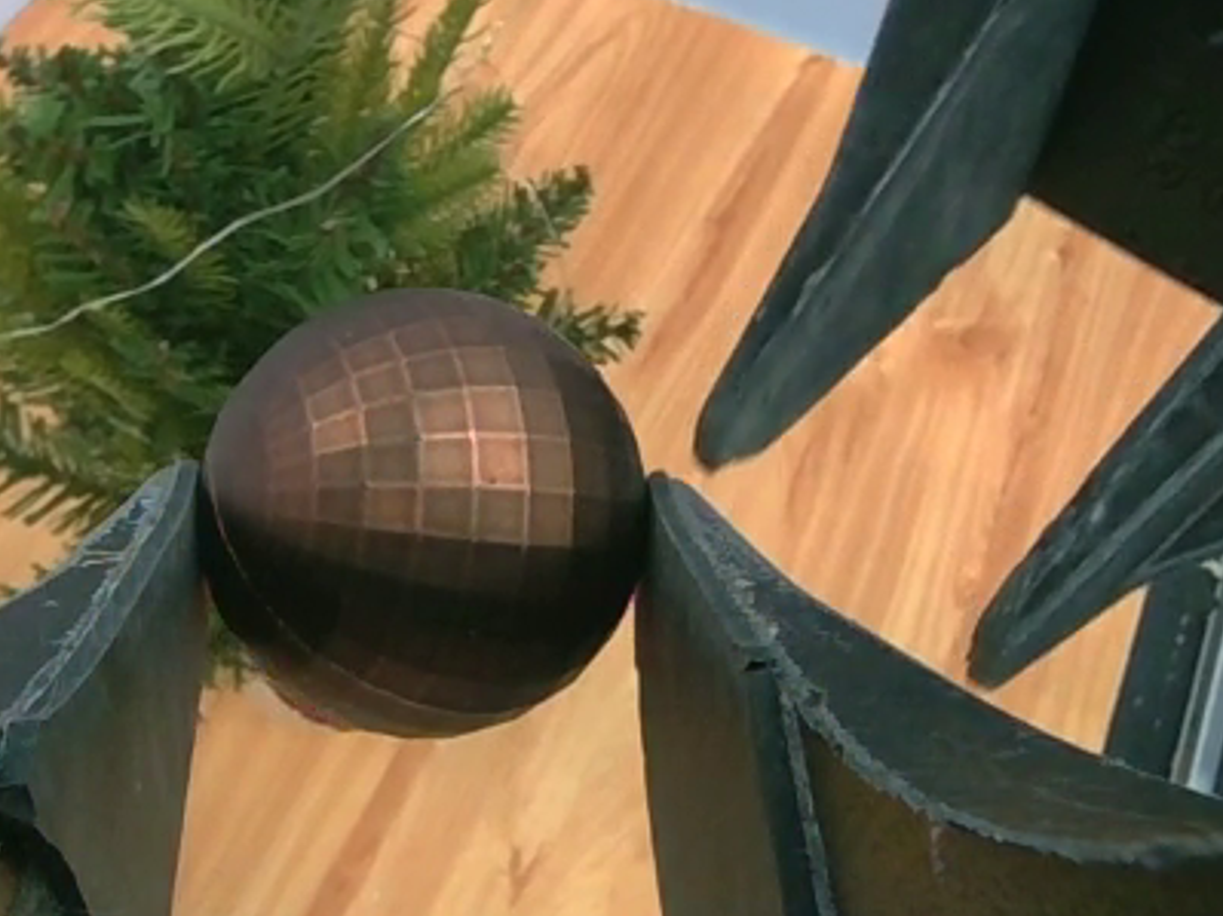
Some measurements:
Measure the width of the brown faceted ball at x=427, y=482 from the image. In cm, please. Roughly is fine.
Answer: 4 centimeters
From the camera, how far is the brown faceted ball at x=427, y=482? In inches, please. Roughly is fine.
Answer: 5 inches
